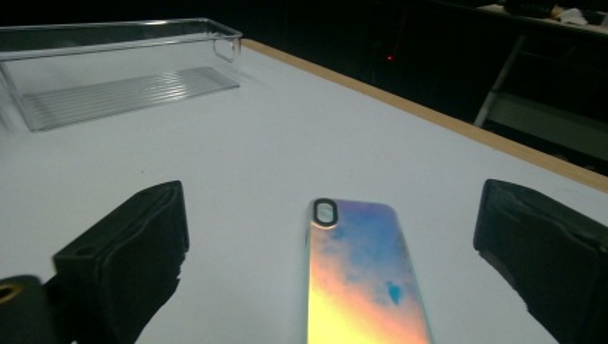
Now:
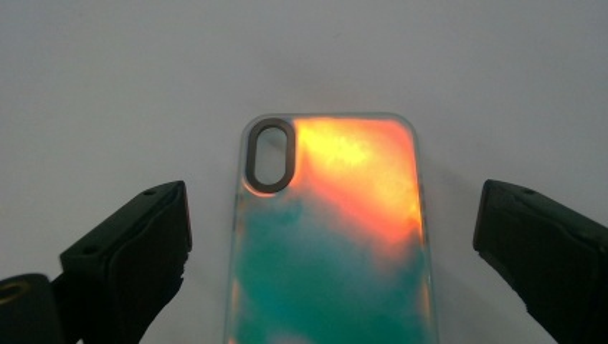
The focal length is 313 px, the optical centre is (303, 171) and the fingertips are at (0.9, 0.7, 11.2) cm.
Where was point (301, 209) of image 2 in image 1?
[345, 235]
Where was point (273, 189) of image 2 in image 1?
[328, 224]
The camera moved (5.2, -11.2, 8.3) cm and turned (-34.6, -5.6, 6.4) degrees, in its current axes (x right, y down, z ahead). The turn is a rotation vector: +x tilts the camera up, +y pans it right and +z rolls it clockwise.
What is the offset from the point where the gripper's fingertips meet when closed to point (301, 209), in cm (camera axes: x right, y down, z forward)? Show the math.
In image 1: (345, 235)
Lens distortion: small
With the camera's turn undone = (345, 235) rotated by (34.6, 5.6, -6.4) degrees = (378, 30)
Disparity in y = 30 - 209 = -179 px
Pixels from centre = 30 - 171 = -141 px
Depth = (focal length · move down - pixels from centre · move ahead) / disparity = (313 · (-11.2) - (-141) · 8.3) / (-179) = (-3505.6 - (-1170.3)) / (-179) = -2335.3 / (-179) = 13.0 cm
Right of the camera = (x - centre x) · depth / focal length = (301 - 303) · 13.0 / 313 = -0.1 cm
Down from the camera = (y - centre y) · depth / focal length = (209 - 171) · 13.0 / 313 = 1.6 cm
From the fingertips = (right, down, depth) - fingertips = (-0.1, 1.6, 13.0) - (0.9, 0.7, 11.2) = (-1.0, 0.9, 1.8) cm
Would closing now pinch that exact spot? maybe
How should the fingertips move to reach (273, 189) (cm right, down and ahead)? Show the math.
In image 1: (328, 224)
Lens distortion: small
With the camera's turn undone = (328, 224) rotated by (34.6, 5.6, -6.4) degrees = (359, 19)
Disparity in y = 19 - 189 = -170 px
Pixels from centre = 19 - 171 = -152 px
Depth = (focal length · move down - pixels from centre · move ahead) / disparity = (313 · (-11.2) - (-152) · 8.3) / (-170) = (-3505.6 - (-1261.6)) / (-170) = -2244 / (-170) = 13.2 cm
Right of the camera = (x - centre x) · depth / focal length = (273 - 303) · 13.2 / 313 = -1.3 cm
Down from the camera = (y - centre y) · depth / focal length = (189 - 171) · 13.2 / 313 = 0.8 cm
From the fingertips = (right, down, depth) - fingertips = (-1.3, 0.8, 13.2) - (0.9, 0.7, 11.2) = (-2.2, 0.1, 2.0) cm
Would closing now pinch that exact spot? no
